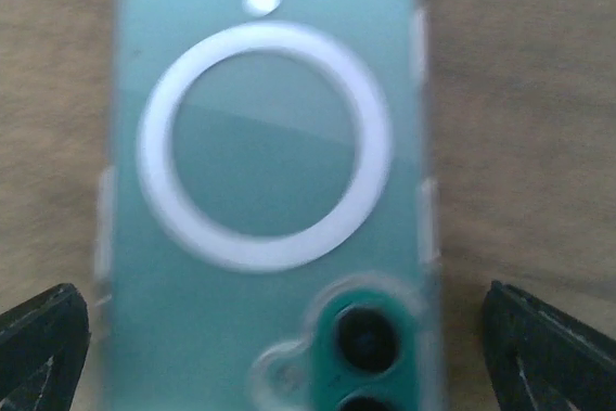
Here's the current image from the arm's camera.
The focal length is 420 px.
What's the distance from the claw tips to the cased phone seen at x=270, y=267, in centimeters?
1.1 cm
